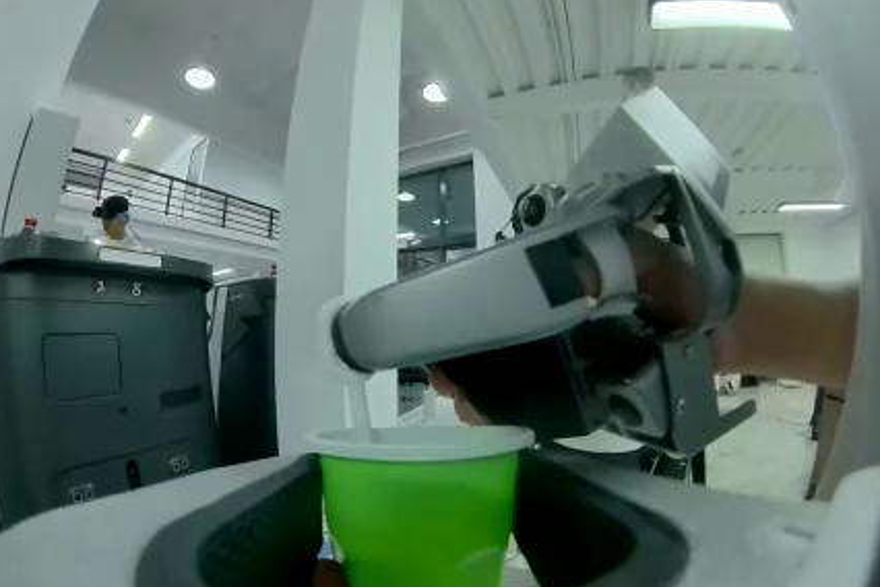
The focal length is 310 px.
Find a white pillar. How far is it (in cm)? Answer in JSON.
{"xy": [341, 166], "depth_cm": 65.1}
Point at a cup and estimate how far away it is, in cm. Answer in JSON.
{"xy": [418, 501], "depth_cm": 6.8}
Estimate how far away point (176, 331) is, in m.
0.61
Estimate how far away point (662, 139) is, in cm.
9.3
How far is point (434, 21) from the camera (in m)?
1.23
